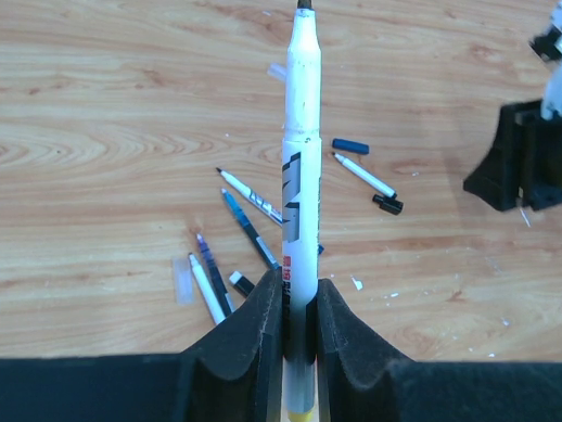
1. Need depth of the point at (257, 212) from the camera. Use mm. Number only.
431
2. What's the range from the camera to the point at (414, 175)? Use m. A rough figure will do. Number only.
0.50
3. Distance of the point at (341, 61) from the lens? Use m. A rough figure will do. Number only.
0.53
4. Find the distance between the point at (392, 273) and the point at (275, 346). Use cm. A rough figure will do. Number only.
37
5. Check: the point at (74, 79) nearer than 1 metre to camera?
Yes
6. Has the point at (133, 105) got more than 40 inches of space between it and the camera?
No
